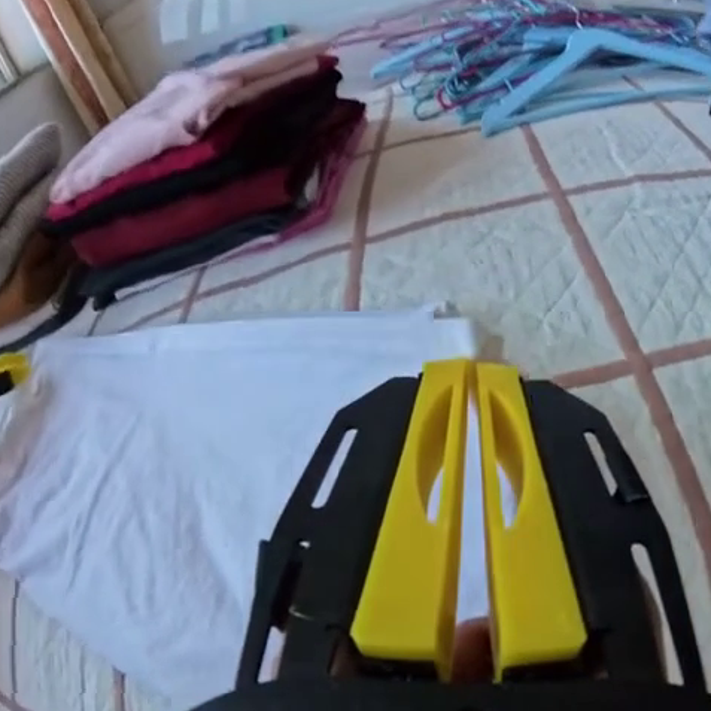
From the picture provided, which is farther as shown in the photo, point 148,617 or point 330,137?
point 330,137

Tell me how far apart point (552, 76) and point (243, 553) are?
0.661m

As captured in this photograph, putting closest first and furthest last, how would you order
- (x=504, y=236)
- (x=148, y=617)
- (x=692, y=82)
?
(x=148, y=617)
(x=504, y=236)
(x=692, y=82)

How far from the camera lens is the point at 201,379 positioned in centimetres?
36.9

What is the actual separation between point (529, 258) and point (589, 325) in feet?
0.279

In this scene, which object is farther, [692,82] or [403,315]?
[692,82]

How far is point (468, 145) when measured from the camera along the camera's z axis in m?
0.470

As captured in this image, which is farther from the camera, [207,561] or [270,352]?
[270,352]

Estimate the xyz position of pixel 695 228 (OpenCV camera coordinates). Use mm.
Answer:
(282, -125, 275)

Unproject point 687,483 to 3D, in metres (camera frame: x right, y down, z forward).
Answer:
(0.177, 0.067, 0.169)

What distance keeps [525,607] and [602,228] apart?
0.347 meters

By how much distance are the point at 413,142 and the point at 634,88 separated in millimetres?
339

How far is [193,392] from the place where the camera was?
36.3 centimetres

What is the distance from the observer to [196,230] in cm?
43.2

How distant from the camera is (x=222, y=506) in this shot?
27.8cm

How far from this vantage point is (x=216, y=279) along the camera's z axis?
46.6 centimetres

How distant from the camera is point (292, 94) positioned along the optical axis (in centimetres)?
41.6

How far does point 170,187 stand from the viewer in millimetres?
394

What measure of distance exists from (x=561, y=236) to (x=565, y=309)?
8.6 centimetres

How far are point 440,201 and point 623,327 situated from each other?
23.2 centimetres

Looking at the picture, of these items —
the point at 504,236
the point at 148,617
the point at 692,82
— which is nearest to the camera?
the point at 148,617

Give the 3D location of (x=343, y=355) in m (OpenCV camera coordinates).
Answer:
(-0.009, 0.000, 0.321)

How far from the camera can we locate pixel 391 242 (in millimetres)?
391
